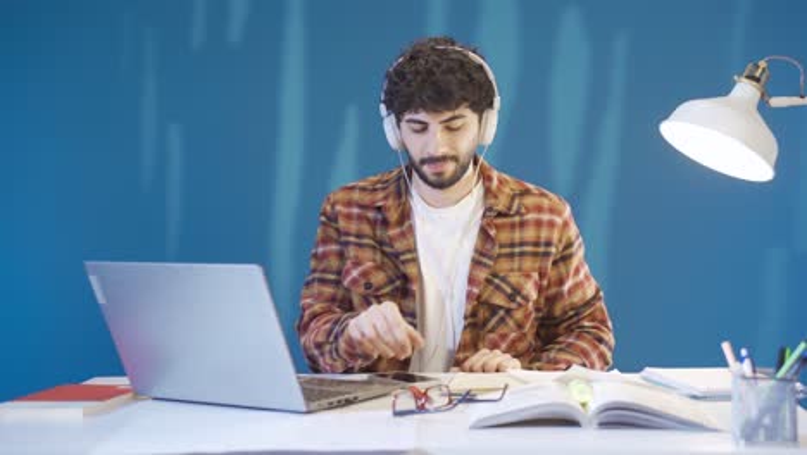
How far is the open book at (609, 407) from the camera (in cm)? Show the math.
Edge pixels: (471, 422), (717, 423)
True span parallel to the image plane ≈ 38.6 cm
Span in pixels = sqrt((717 - 471)^2 + (423 - 422)^2) = 246 px
Focal length ≈ 1710 px
Distance from the camera = focal length * true span / span in pixels = 1710 * 38.6 / 246 = 268.3 cm
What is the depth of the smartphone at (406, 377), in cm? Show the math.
Edge pixels: (375, 373), (438, 380)
True span parallel to the image plane ≈ 12.2 cm
Span in pixels = sqrt((438 - 375)^2 + (380 - 373)^2) = 63 px
Distance from the camera = focal length * true span / span in pixels = 1710 * 12.2 / 63 = 331.1 cm
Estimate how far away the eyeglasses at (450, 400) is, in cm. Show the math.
Edge pixels: (391, 401), (507, 389)
True span parallel to the image plane ≈ 19.9 cm
Span in pixels = sqrt((507 - 391)^2 + (401 - 389)^2) = 117 px
Distance from the camera = focal length * true span / span in pixels = 1710 * 19.9 / 117 = 290.8 cm
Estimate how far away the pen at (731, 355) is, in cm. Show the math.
Edge pixels: (724, 340), (737, 372)
True span parallel to the image plane ≈ 5.5 cm
Span in pixels = sqrt((737 - 724)^2 + (372 - 340)^2) = 35 px
Distance from the camera = focal length * true span / span in pixels = 1710 * 5.5 / 35 = 268.7 cm
